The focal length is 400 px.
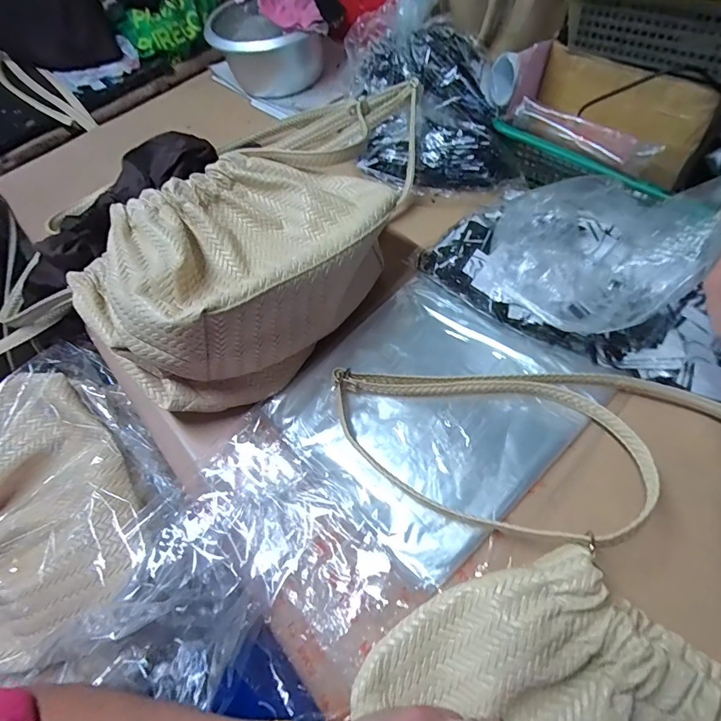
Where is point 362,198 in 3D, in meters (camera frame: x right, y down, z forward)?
(0.002, -0.183, 0.450)

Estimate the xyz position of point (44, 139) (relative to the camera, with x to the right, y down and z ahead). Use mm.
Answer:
(-643, -450, 810)

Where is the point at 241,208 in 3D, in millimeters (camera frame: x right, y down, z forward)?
(-133, -170, 443)

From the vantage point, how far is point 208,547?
0.336 meters

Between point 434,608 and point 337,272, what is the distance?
0.277 meters

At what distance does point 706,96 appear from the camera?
39.6 centimetres

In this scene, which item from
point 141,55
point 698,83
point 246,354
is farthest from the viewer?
point 141,55

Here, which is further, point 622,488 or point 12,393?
point 12,393

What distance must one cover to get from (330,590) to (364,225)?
0.318 meters

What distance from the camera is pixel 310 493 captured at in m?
0.359

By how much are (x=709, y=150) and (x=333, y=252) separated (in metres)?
0.451

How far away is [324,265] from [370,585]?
0.264m

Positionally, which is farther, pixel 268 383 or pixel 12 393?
pixel 12 393

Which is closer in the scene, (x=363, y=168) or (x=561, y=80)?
(x=561, y=80)

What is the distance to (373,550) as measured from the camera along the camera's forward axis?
33.4 centimetres

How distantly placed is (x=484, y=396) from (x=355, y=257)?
0.612 ft

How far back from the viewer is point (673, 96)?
40.8 cm

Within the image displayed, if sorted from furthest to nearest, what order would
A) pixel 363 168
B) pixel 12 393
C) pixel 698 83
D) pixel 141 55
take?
1. pixel 141 55
2. pixel 363 168
3. pixel 12 393
4. pixel 698 83

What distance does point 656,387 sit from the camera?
0.367 meters

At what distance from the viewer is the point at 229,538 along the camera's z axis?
1.102ft

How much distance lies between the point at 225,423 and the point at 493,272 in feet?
1.064

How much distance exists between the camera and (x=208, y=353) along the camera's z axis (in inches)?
12.34

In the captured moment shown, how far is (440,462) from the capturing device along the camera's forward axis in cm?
36.8
